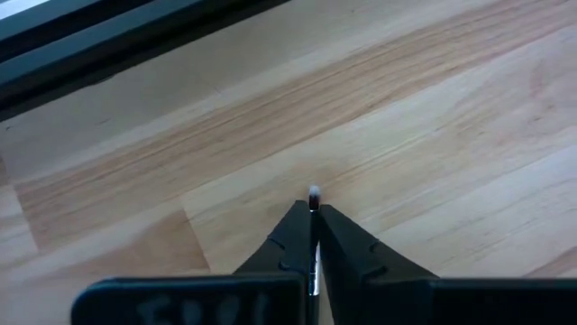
- Compute the depth of the surface at x=149, y=101 in camera coordinates.
- roughly 4.0 inches
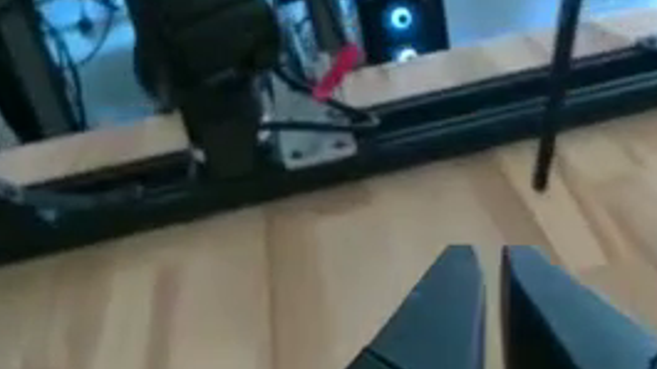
- Compute the depth of the surface at x=598, y=211 in camera coordinates.
- roughly 18.6 inches
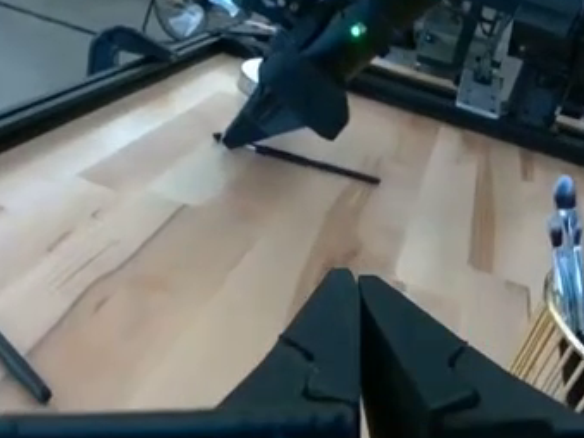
- Compute the depth of the surface at x=521, y=262 in camera coordinates.
- roughly 15.4 inches
